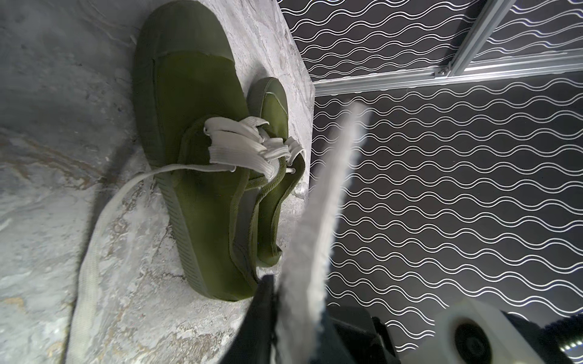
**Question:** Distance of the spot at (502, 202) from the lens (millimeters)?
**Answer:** 520

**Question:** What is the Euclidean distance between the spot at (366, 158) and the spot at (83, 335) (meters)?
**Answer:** 0.656

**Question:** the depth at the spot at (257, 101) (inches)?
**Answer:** 10.9

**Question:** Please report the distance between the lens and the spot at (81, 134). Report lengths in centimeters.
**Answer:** 12.8

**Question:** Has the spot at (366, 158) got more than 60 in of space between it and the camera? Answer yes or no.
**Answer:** No.

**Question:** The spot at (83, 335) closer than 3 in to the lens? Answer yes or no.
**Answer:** No.

